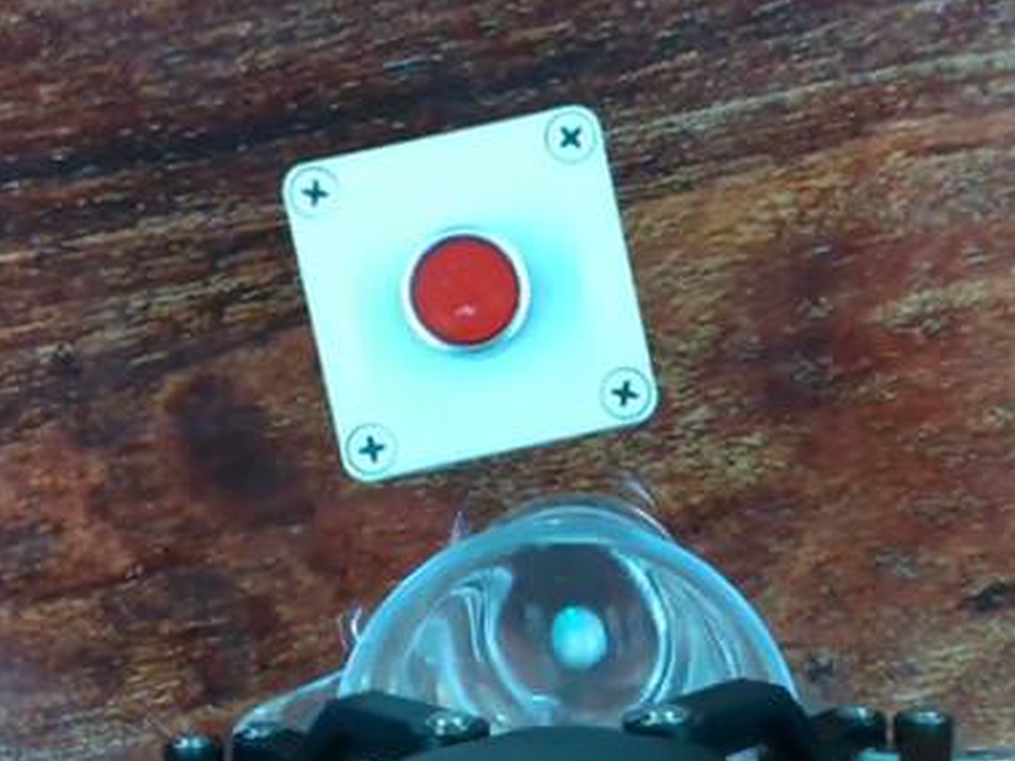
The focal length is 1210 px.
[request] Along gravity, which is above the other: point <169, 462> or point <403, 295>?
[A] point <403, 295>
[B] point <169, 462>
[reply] [A] point <403, 295>
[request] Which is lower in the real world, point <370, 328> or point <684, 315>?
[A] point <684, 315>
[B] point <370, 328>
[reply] [A] point <684, 315>
